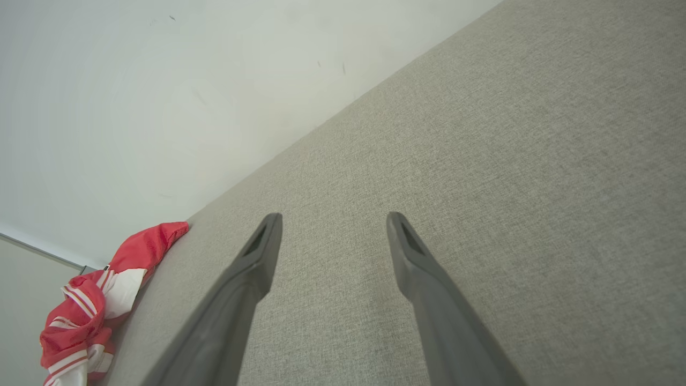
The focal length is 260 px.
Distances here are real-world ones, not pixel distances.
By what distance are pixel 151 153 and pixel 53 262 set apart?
2.118ft

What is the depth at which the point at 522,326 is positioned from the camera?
4.74 inches

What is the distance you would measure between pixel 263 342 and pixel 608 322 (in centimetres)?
20.6

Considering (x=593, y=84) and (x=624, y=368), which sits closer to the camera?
(x=624, y=368)

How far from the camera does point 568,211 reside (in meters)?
0.133

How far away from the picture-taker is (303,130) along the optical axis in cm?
58.4

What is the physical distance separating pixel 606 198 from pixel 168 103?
654 millimetres

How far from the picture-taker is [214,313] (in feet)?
0.210

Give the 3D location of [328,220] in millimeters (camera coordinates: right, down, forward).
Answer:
(-12, 25, 233)

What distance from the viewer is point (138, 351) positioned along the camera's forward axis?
0.311 metres

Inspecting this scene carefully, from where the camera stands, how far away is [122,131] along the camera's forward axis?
0.566 metres

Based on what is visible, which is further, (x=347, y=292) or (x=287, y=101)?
(x=287, y=101)

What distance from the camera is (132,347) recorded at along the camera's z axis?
0.329m

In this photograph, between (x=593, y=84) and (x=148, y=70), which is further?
(x=148, y=70)

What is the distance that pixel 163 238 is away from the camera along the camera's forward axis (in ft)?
1.488

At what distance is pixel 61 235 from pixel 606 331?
3.950 ft

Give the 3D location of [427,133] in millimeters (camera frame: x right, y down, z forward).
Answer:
(73, -50, 225)
